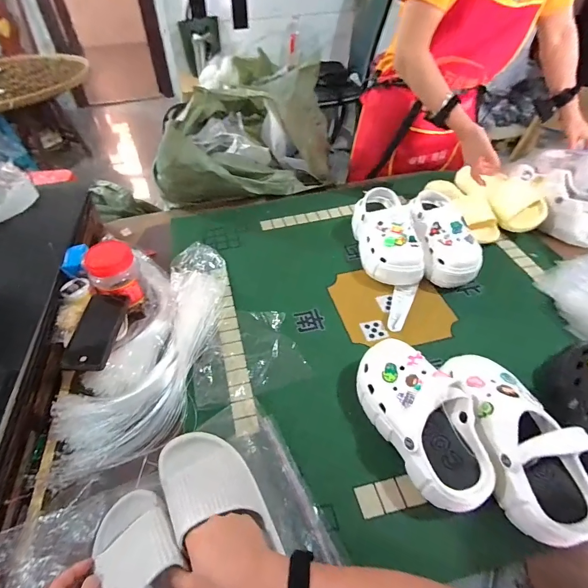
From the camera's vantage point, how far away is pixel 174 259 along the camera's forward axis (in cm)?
81.2

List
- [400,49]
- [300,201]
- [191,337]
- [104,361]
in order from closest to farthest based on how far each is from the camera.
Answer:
[104,361]
[191,337]
[400,49]
[300,201]

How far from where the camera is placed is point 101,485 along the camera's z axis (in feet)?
1.581

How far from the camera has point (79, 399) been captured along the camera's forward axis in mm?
536

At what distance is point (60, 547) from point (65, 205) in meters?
0.816

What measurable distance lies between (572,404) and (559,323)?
9.32 inches

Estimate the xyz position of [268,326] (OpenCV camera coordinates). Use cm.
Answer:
(-5.4, 6.7, 69.4)

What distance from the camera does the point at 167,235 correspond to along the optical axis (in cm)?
95.1

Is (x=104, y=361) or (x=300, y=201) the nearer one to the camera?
(x=104, y=361)

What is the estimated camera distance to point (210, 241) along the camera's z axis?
0.875 metres

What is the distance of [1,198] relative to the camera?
78.1 centimetres

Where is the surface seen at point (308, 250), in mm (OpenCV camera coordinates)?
(29, -102, 854)

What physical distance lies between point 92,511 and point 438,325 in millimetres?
653

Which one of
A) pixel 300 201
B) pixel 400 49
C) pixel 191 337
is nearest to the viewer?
pixel 191 337

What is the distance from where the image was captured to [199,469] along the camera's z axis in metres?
0.473

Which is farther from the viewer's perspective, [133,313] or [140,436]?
[133,313]

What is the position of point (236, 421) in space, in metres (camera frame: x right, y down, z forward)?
(-0.097, 0.209, 0.558)

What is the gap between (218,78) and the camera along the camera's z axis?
2.018 metres

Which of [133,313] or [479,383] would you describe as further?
[133,313]

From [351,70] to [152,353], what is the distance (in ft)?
7.671

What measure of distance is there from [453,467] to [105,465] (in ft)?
1.595

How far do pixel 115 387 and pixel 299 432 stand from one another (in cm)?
32.1

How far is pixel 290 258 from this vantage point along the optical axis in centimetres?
84.0
